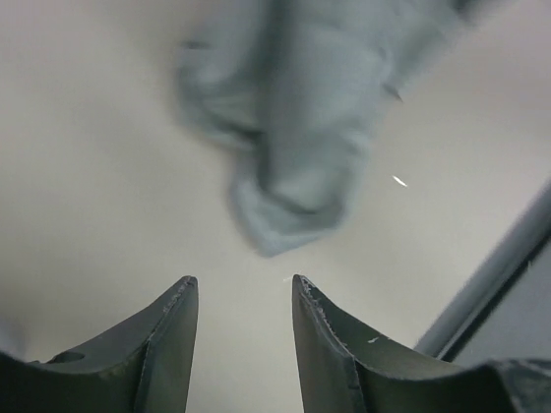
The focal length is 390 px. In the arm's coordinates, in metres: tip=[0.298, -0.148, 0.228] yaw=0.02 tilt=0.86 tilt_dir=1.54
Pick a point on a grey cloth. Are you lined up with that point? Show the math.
Grey cloth: pixel (287, 81)
Where the gripper would land if lowered straight down: (233, 255)
Gap right in the image ≈ 0.040 m
Gap up in the image ≈ 0.133 m
Image right, in the arm's axes = (cos(yaw), sin(yaw)) = (cos(0.02), sin(0.02)) = (1.000, 0.020)
Image up, in the arm's axes = (-sin(yaw), cos(yaw)) = (-0.020, 1.000)
Move = gap right × image right + gap up × image up = 0.040 × (1.000, 0.020) + 0.133 × (-0.020, 1.000) = (0.037, 0.134) m
Target = tip + move = (0.298, -0.148) + (0.037, 0.134) = (0.335, -0.014) m
Distance to move = √(0.037² + 0.134²) = 0.139 m
Lined up (within 0.02 m)? 0.139 ≥ 0.02, so no
